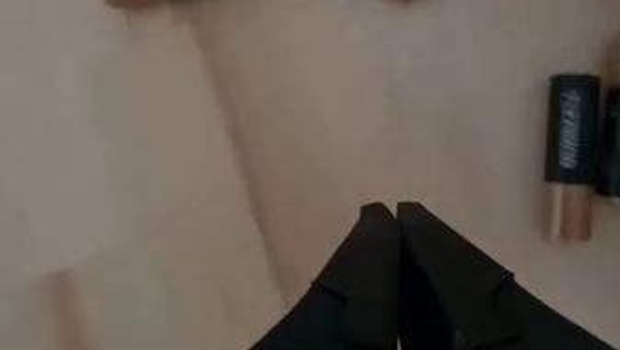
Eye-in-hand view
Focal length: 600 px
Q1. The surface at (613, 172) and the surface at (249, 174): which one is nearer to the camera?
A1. The surface at (613, 172)

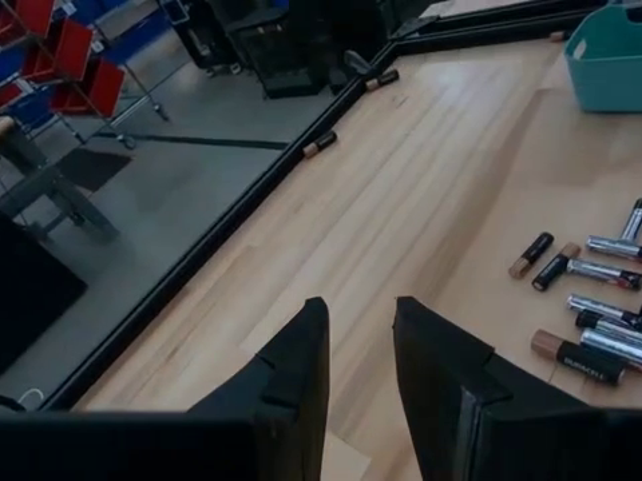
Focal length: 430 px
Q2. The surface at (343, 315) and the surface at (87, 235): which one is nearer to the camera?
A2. The surface at (343, 315)

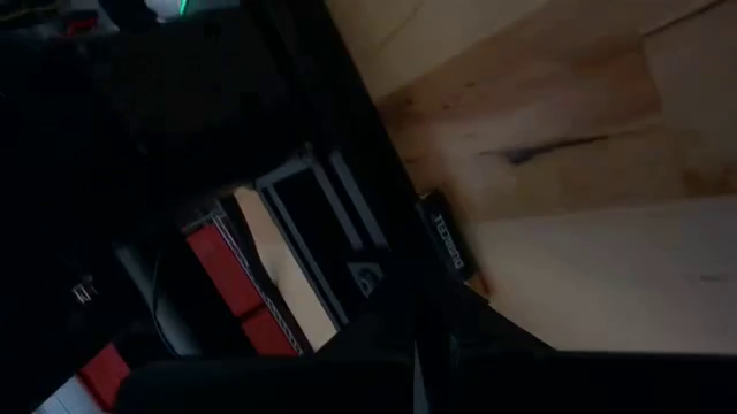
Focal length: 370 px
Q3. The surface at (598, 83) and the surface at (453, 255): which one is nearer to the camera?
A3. The surface at (598, 83)

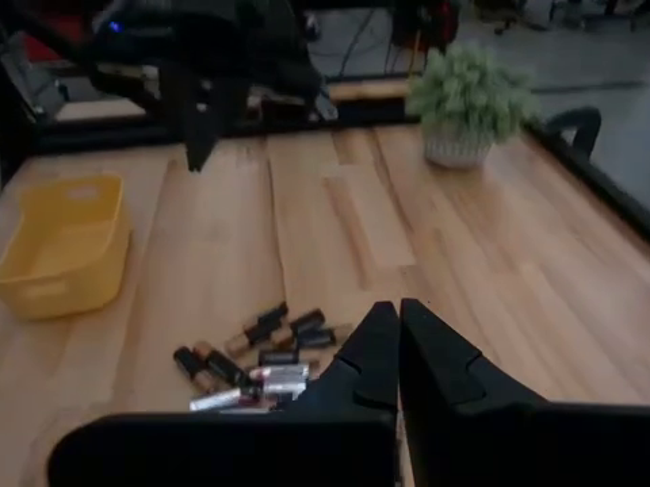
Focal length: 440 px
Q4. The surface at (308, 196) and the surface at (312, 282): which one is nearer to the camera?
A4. The surface at (312, 282)

